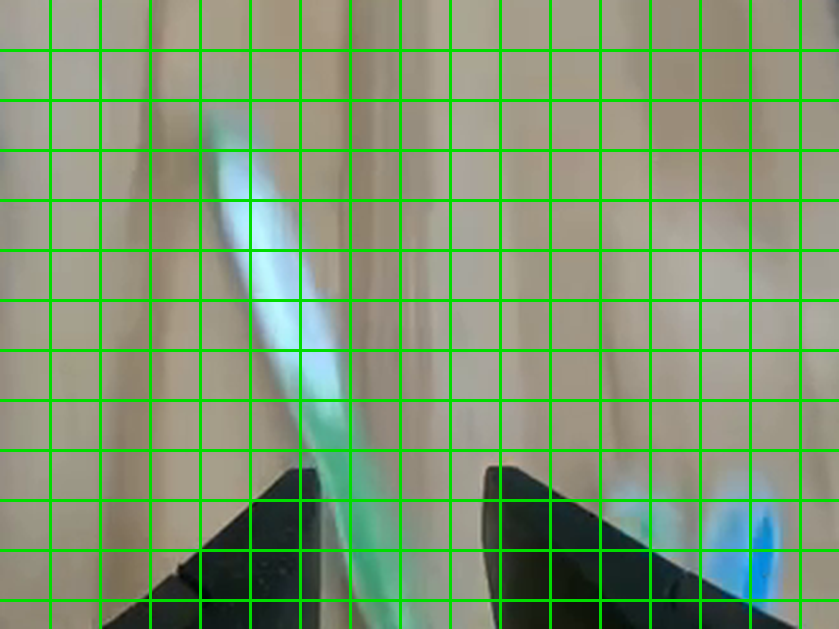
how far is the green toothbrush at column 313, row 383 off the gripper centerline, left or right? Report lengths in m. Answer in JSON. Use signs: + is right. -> {"right_m": -0.012}
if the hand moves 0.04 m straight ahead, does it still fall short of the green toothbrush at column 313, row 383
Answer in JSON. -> {"result": true}
